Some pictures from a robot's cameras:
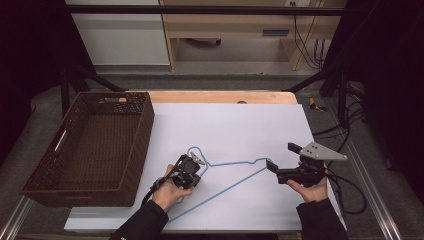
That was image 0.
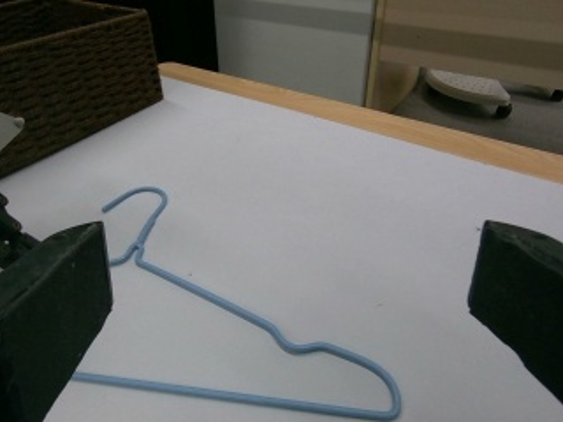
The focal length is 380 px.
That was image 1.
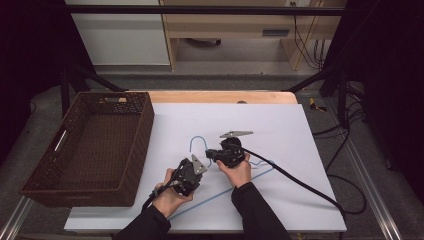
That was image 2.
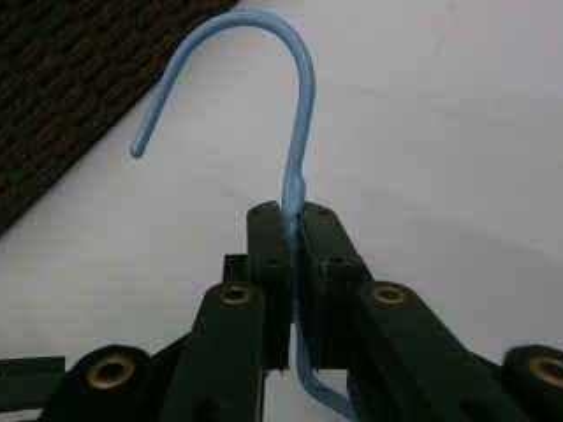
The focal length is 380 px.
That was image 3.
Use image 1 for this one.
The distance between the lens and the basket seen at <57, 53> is 40.3 centimetres.
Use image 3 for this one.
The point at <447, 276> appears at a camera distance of 14.9 centimetres.
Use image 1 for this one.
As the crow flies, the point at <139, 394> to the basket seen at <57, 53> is 37.4 centimetres.
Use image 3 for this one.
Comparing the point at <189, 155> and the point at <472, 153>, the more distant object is the point at <189, 155>.
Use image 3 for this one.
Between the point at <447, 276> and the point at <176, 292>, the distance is 12.0 centimetres.
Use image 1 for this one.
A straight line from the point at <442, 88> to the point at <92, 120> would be 165.4 centimetres long.
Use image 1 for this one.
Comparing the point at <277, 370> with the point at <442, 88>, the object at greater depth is the point at <442, 88>.
